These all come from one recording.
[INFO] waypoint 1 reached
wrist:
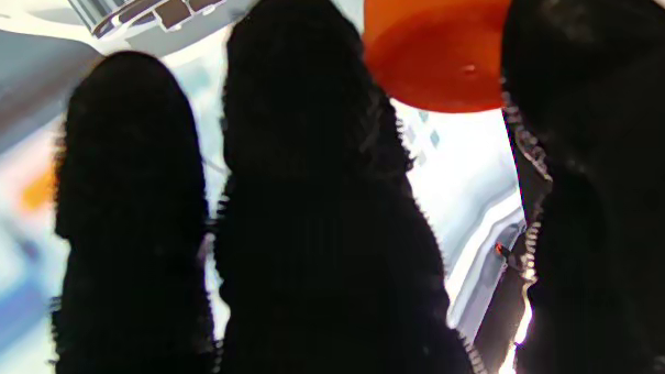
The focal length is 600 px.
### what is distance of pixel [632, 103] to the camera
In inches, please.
The depth is 2.6 inches.

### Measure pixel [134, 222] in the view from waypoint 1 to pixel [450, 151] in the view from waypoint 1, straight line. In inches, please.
Straight line: 50.1 inches.

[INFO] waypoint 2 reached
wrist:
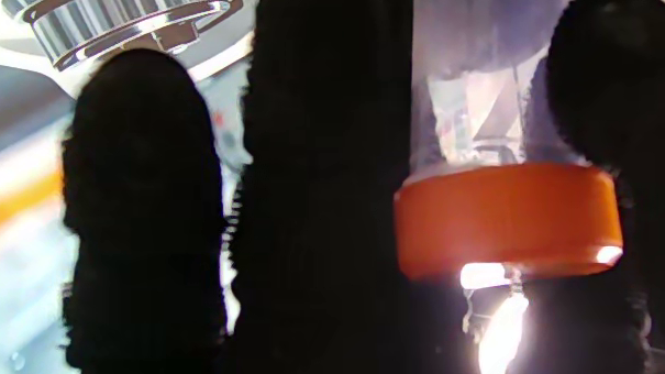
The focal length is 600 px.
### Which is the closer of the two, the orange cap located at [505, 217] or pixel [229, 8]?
The orange cap located at [505, 217] is closer to the camera.

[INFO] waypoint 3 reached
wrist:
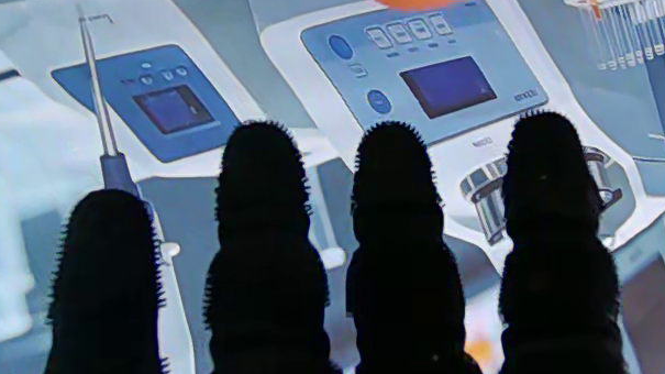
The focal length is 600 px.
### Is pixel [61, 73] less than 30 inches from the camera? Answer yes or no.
Yes

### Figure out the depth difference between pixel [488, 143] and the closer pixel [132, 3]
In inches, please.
Pixel [488, 143] is farther by 7.3 inches.

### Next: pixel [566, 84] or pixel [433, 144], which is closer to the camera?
Going with pixel [433, 144].

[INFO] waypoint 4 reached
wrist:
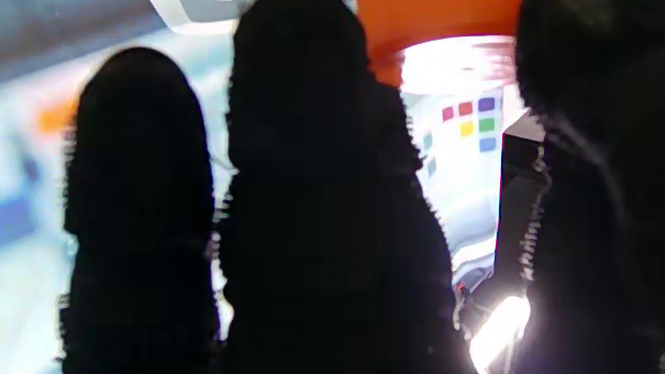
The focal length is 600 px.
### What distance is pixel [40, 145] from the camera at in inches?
I'd estimate 24.2 inches.

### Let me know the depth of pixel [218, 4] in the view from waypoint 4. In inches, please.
Approximately 29.6 inches.

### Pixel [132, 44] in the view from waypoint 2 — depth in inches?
The depth is 28.6 inches.

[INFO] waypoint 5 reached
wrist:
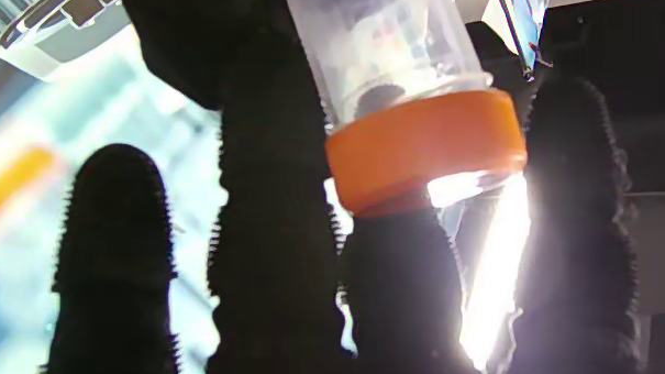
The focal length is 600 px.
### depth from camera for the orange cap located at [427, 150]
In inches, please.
About 3.4 inches.

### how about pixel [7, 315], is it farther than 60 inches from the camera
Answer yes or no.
No

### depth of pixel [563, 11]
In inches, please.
Depth: 159.8 inches.

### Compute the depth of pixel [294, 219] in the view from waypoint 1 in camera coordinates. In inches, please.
I'd say 3.6 inches.

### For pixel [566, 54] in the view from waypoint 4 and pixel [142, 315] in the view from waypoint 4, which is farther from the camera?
Probably pixel [142, 315] in the view from waypoint 4.

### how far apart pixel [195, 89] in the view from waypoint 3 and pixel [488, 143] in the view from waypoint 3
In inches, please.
14.0 inches or so.

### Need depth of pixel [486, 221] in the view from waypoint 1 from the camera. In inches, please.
Looks like 57.2 inches.

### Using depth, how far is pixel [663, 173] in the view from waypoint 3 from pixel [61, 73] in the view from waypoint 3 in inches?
My estimate is 35.9 inches.

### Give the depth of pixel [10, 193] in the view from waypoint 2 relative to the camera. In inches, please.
The depth is 24.0 inches.

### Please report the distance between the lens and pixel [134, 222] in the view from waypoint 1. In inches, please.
Somewhere near 4.3 inches.

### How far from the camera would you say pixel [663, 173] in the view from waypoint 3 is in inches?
Close to 38.1 inches.

